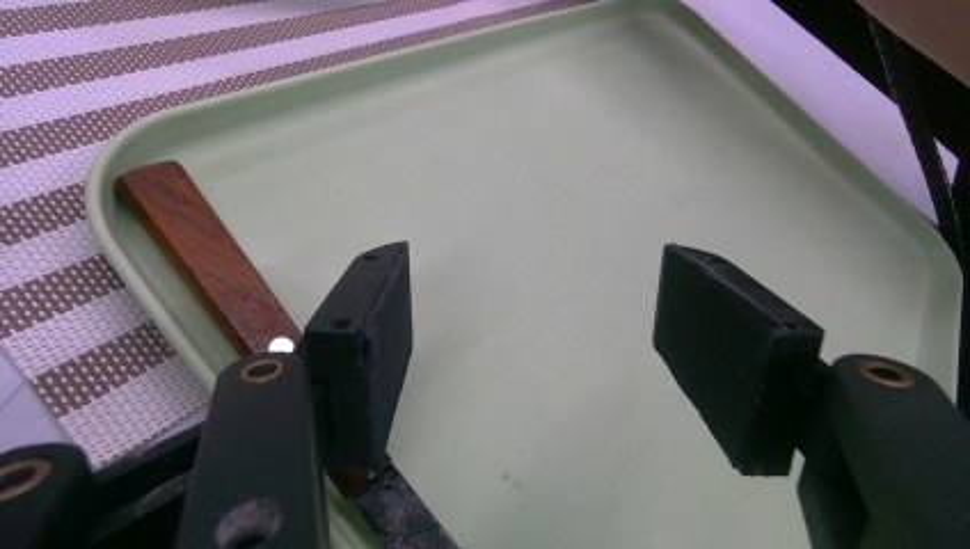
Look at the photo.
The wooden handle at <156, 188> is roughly 1.4 centimeters across.
